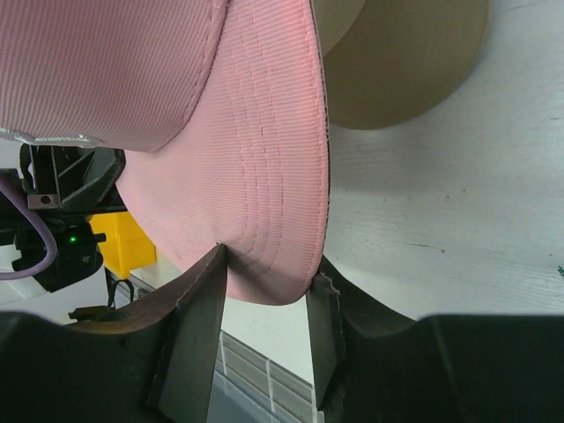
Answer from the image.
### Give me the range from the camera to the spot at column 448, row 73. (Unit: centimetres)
20.0 cm

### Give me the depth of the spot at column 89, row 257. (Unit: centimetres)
36.6 cm

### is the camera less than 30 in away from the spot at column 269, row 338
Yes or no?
yes

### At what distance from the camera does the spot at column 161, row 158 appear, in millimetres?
167 mm

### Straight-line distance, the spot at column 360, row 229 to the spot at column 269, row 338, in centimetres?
18.5 cm

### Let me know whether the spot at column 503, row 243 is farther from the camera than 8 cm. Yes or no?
yes

